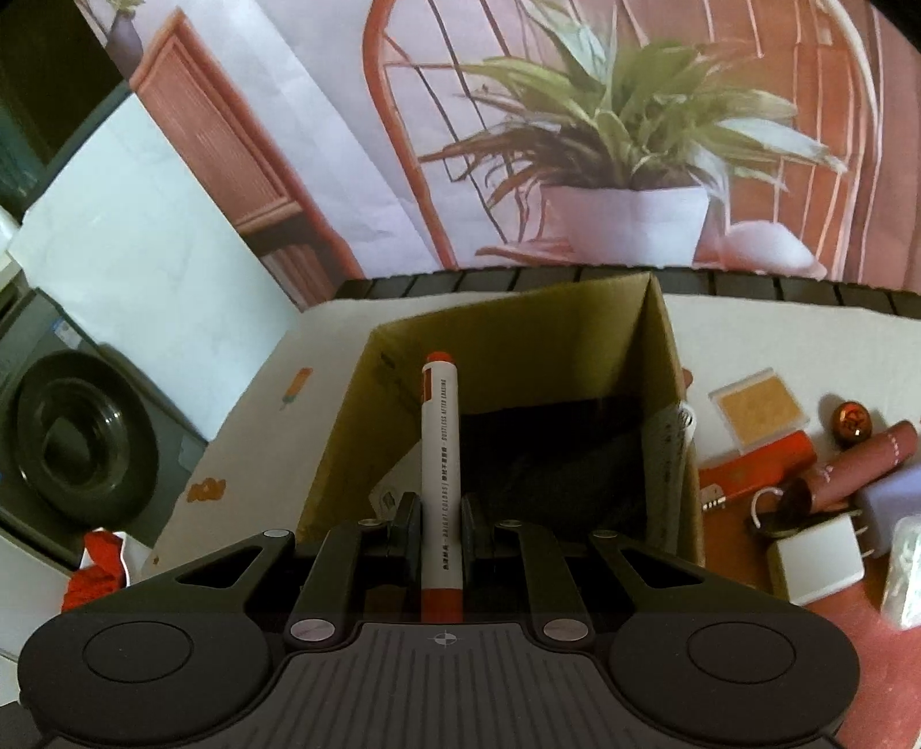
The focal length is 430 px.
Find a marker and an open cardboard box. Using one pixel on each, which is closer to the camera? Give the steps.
Marker: pixel (440, 461), depth: about 13.6 cm
Open cardboard box: pixel (506, 340), depth: about 22.2 cm
Comparison: 13.6 < 22.2
Answer: marker
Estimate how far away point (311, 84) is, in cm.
30.5
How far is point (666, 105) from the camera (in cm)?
21.3
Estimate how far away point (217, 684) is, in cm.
4.1
